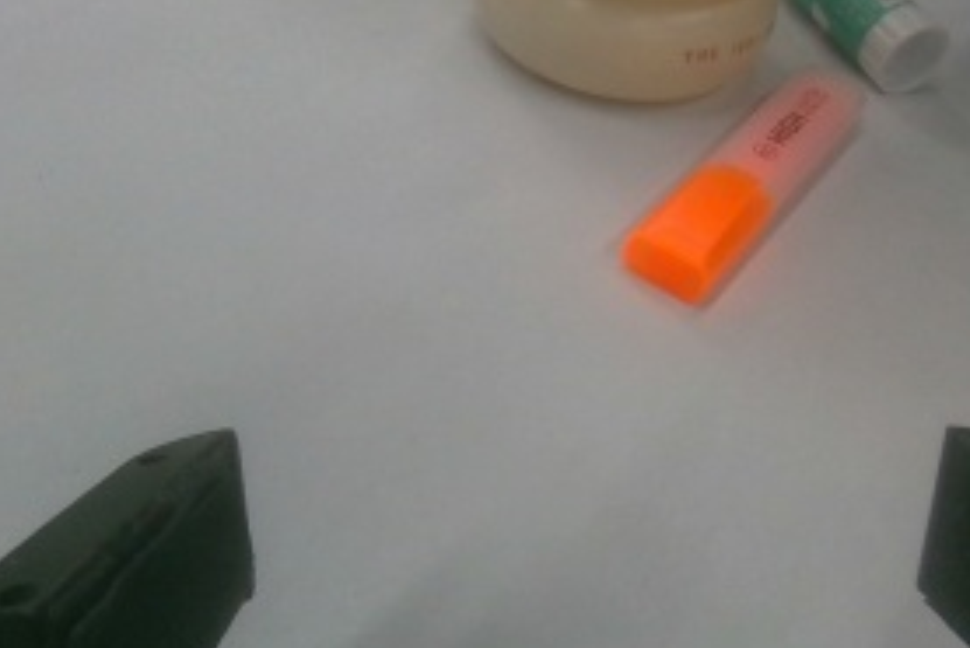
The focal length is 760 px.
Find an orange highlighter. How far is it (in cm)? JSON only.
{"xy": [688, 243], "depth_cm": 18.6}
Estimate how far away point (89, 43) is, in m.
0.23
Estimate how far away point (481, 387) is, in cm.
16.9
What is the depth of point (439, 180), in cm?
21.1
